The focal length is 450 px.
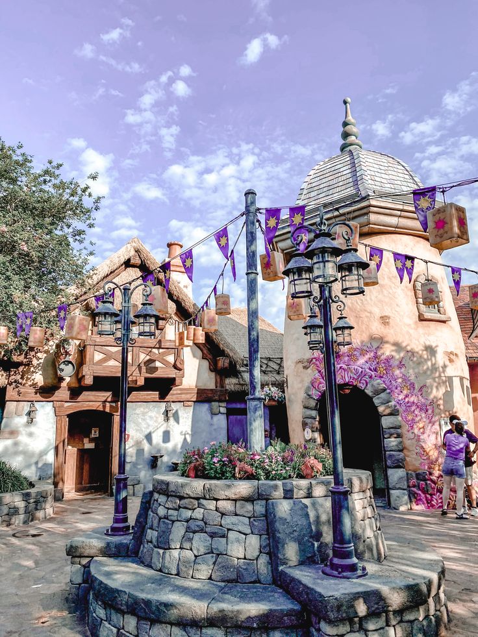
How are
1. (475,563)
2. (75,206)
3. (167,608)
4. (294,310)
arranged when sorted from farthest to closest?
(75,206), (294,310), (475,563), (167,608)

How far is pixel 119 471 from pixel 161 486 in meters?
1.27

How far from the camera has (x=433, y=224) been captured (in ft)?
18.8

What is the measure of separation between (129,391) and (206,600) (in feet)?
30.0

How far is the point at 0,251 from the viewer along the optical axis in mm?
11062

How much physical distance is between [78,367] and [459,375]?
29.8 feet

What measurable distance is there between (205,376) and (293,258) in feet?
31.0

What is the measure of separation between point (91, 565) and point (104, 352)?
7.00m

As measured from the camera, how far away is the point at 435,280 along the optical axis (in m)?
10.3

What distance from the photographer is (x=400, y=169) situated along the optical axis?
12266 millimetres

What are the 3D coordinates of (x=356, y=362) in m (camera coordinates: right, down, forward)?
(2.65, 1.00, 10.09)

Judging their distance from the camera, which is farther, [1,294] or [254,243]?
[1,294]

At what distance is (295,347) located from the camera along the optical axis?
1132 cm

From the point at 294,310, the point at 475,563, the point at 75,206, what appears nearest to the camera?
the point at 475,563

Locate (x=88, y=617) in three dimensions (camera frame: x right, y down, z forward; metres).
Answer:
(-1.51, 3.01, 4.49)

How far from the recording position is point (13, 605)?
190 inches

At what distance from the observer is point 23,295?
1055 cm

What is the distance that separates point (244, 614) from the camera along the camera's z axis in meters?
3.54

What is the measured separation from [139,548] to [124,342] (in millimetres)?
2712

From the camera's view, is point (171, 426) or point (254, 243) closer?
point (254, 243)

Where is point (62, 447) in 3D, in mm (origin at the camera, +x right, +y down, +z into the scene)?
(-4506, 3291, 11352)

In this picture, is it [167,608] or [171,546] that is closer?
[167,608]

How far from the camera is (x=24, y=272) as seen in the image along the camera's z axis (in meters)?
11.2
